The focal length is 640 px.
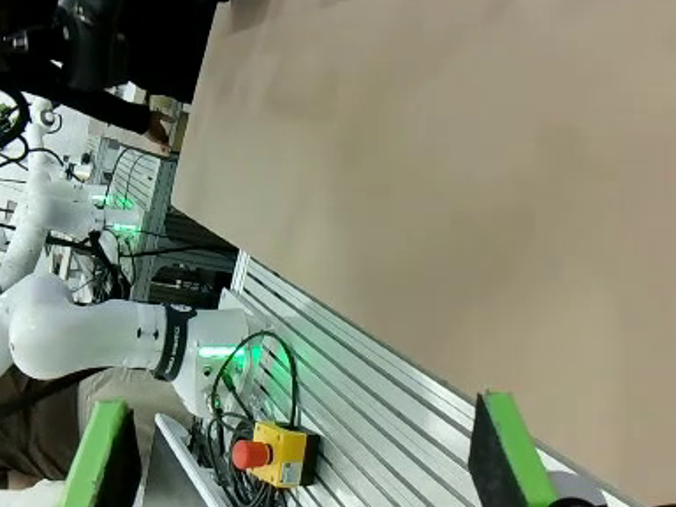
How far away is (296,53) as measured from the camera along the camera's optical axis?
0.754m

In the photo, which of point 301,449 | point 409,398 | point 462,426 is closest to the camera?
point 462,426

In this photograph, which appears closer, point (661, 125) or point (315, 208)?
point (661, 125)

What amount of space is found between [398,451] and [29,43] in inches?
29.18

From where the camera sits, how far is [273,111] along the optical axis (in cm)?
78.9

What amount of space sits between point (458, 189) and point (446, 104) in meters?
0.073

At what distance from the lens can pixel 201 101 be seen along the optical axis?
3.637 feet

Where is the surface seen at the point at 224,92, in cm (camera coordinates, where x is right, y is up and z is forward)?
(-18.2, 26.1, 100.1)

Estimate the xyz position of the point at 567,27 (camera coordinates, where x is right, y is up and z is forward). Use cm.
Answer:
(14.9, 14.3, 37.4)

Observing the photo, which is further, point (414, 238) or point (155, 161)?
point (155, 161)

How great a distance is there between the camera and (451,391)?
2.041 feet

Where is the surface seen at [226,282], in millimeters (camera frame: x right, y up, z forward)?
(-398, -105, 2256)

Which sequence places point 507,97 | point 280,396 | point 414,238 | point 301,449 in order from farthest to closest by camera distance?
1. point 280,396
2. point 301,449
3. point 414,238
4. point 507,97

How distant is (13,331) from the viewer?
861 mm

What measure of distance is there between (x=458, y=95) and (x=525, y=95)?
7.3cm

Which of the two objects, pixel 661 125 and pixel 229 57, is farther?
pixel 229 57

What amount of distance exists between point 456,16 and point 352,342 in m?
0.445

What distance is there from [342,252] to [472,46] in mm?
221

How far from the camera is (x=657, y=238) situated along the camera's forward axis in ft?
0.985

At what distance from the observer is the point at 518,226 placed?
15.44 inches

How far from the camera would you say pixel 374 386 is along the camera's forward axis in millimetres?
738

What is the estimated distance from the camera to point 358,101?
1.970 ft

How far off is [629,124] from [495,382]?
0.173 meters
